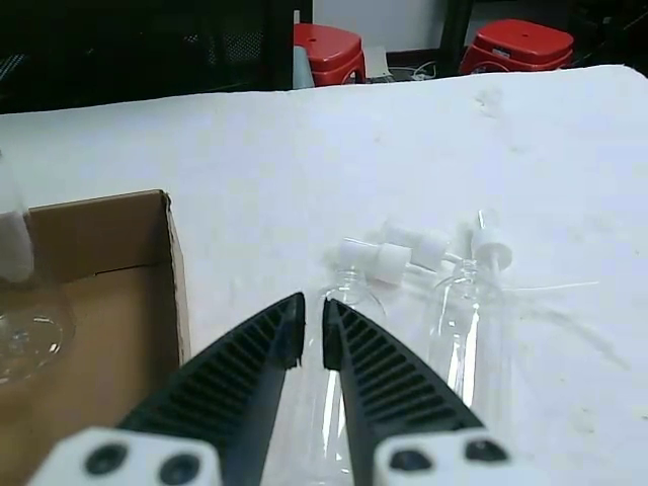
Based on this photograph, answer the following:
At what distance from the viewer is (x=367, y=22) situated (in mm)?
2369

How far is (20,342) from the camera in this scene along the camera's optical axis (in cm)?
24.4

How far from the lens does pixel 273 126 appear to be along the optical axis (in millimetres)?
418

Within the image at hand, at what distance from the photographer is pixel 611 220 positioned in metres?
0.34

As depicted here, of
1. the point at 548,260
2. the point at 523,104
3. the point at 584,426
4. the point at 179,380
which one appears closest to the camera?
the point at 179,380

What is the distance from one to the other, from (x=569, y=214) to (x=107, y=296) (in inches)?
12.61

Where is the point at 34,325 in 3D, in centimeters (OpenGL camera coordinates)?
(-16.4, -4.5, -25.3)

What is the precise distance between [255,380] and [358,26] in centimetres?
255.0

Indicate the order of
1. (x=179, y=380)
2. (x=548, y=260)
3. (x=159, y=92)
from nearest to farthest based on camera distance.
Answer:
(x=179, y=380)
(x=548, y=260)
(x=159, y=92)

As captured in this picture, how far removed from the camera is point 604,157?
396 millimetres

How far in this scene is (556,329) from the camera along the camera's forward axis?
26.6 centimetres

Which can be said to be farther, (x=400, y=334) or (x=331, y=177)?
(x=331, y=177)

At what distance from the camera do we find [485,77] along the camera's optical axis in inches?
19.66

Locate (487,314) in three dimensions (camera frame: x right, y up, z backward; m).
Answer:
(0.092, -0.042, -0.272)

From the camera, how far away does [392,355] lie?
0.11m

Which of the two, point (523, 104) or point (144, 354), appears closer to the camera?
point (144, 354)

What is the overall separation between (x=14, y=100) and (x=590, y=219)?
24.59 inches

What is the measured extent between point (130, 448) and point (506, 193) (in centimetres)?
33.7

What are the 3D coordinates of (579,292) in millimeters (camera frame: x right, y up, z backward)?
(154, -31, -287)

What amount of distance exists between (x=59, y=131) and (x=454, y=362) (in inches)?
14.98

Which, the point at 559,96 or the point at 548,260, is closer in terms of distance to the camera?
the point at 548,260

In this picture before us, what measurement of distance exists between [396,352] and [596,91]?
49.4 cm

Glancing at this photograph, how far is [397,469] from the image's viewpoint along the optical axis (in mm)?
72
